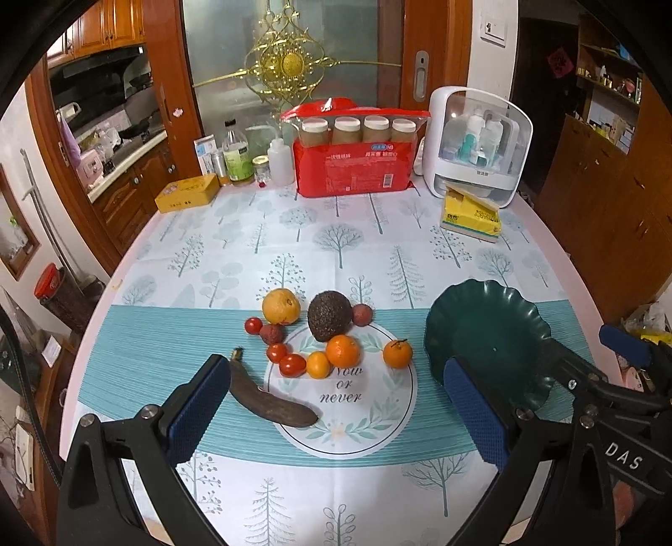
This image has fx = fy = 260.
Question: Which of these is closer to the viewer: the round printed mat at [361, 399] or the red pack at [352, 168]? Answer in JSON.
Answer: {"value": "round printed mat"}

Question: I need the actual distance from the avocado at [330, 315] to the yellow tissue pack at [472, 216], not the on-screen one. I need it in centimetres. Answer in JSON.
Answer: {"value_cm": 36.5}

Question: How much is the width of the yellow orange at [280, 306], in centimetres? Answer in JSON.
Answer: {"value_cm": 5.5}

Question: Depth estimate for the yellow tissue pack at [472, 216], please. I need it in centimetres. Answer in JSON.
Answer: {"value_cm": 46.4}

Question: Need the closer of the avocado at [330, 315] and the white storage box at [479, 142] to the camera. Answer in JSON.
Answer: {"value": "avocado"}

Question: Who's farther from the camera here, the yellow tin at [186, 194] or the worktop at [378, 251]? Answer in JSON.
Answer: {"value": "yellow tin"}

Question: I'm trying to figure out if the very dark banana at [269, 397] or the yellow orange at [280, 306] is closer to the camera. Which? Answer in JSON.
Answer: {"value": "very dark banana"}

